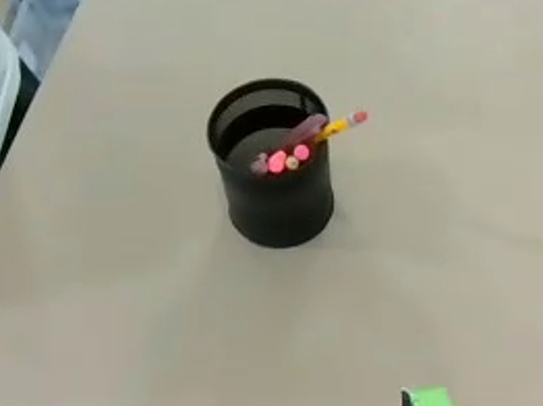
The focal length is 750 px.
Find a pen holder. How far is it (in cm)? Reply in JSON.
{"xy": [276, 212], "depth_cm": 52.2}
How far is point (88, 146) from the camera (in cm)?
65.1
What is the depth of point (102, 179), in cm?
63.1
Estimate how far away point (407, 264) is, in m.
0.54
